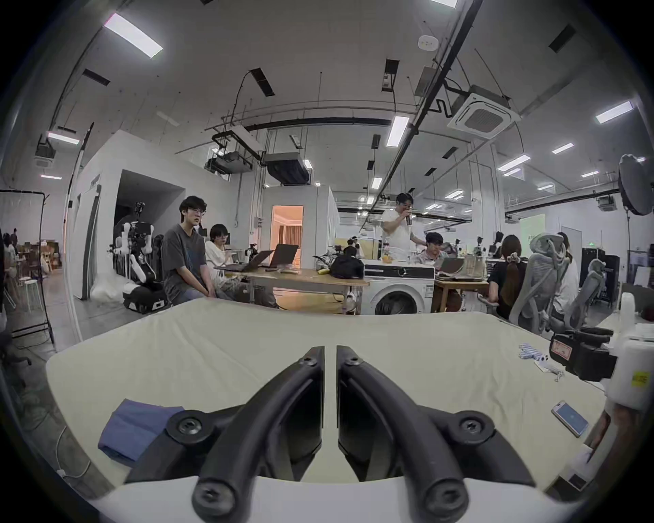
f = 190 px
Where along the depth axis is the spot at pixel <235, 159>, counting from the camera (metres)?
4.60
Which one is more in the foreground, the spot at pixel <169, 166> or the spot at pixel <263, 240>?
spot at pixel <169, 166>
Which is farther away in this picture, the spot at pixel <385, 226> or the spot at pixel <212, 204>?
spot at pixel <212, 204>
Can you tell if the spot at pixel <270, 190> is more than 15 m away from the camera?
no
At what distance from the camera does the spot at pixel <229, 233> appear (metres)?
5.58
